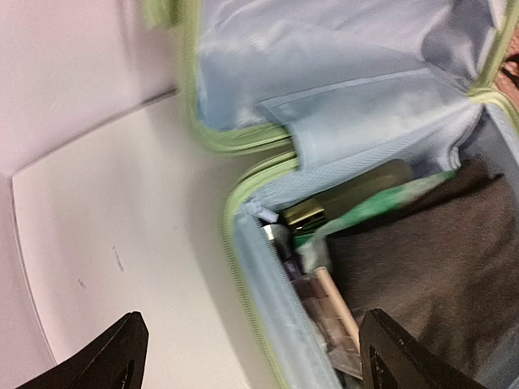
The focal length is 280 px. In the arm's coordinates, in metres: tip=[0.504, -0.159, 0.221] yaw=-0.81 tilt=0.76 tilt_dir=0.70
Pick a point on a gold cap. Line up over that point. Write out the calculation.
Gold cap: at (304, 214)
Spot straight below the gripper: (240, 295)
Error right in the picture ≈ 0.065 m
Error up in the picture ≈ 0.086 m
Picture right, in the arm's axes = (cos(yaw), sin(yaw)) = (cos(-0.81), sin(-0.81)) = (0.689, -0.724)
Picture up, in the arm's axes = (-sin(yaw), cos(yaw)) = (0.724, 0.689)
Move = error right × picture right + error up × picture up = 0.065 × (0.689, -0.724) + 0.086 × (0.724, 0.689) = (0.107, 0.012) m
Target = tip + move = (0.504, -0.159) + (0.107, 0.012) = (0.611, -0.147) m
Length of the move = √(0.107² + 0.012²) = 0.108 m
Already lined up (within 0.02 m)? 0.108 ≥ 0.02, so no
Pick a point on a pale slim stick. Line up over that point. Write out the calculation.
Pale slim stick: at (336, 304)
Spot straight below the gripper: (240, 295)
Error right in the picture ≈ 0.072 m
Error up in the picture ≈ -0.002 m
Picture right, in the arm's axes = (cos(yaw), sin(yaw)) = (cos(-0.81), sin(-0.81)) = (0.689, -0.724)
Picture up, in the arm's axes = (-sin(yaw), cos(yaw)) = (0.724, 0.689)
Move = error right × picture right + error up × picture up = 0.072 × (0.689, -0.724) + (-0.002) × (0.724, 0.689) = (0.048, -0.054) m
Target = tip + move = (0.504, -0.159) + (0.048, -0.054) = (0.552, -0.213) m
Length of the move = √(0.048² + (-0.054)²) = 0.072 m
Already lined up (within 0.02 m)? 0.072 ≥ 0.02, so no
